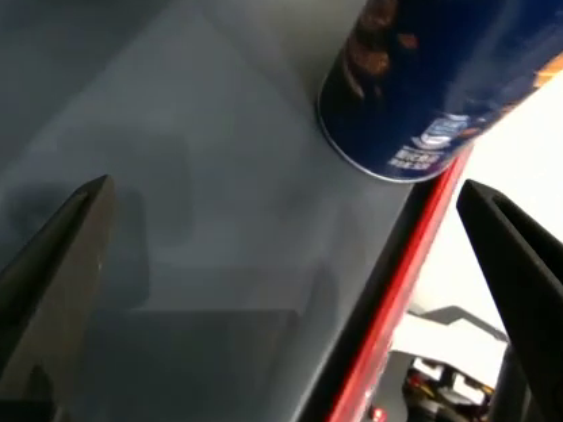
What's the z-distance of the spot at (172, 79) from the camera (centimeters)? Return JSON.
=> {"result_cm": 18.2}
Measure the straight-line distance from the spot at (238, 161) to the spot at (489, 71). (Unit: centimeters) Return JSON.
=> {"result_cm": 9.0}
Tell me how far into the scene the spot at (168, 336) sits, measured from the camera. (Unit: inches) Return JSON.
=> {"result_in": 5.7}
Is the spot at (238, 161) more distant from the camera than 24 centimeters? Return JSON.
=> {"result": false}
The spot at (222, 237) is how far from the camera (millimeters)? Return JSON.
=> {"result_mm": 160}
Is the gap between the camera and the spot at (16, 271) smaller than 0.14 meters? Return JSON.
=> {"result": true}
